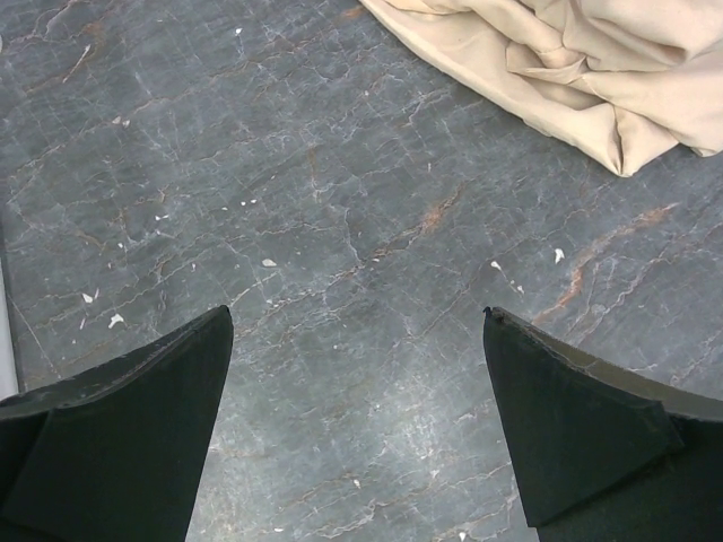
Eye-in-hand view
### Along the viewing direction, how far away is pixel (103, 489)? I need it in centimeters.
About 7.5 centimeters.

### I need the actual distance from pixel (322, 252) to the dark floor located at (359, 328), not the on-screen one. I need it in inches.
About 2.3 inches.

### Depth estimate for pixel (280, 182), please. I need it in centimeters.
About 31.7 centimeters.

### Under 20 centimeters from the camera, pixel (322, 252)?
No.

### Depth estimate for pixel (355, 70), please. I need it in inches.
About 12.9 inches.

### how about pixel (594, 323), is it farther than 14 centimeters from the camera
Yes.

